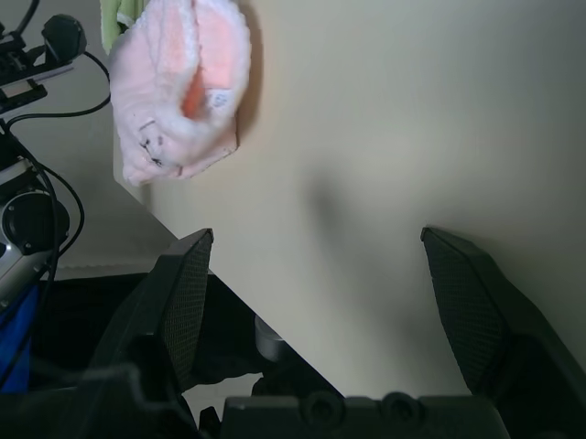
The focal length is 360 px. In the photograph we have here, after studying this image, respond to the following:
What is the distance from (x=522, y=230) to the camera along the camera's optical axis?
0.374ft

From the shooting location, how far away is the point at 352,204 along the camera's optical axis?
176 mm

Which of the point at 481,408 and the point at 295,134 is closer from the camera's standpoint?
the point at 481,408

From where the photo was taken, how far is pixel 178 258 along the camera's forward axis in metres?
0.101

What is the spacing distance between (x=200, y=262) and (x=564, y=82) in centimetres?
12.1

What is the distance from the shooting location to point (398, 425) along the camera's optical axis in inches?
2.36

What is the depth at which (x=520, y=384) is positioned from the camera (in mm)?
76

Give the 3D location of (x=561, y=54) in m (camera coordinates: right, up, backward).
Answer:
(0.079, 0.048, -0.103)

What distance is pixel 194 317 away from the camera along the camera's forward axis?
10.5 cm

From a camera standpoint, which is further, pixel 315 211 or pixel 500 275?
pixel 315 211

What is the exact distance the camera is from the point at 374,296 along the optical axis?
0.169m

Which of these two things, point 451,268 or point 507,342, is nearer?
point 507,342

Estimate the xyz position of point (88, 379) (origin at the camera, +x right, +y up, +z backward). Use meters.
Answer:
(-0.038, -0.030, -0.068)

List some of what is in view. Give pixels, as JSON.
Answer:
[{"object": "towel", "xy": [179, 86]}]

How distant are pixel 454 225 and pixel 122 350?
114mm

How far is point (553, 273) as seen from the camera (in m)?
0.109

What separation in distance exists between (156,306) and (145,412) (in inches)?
0.87
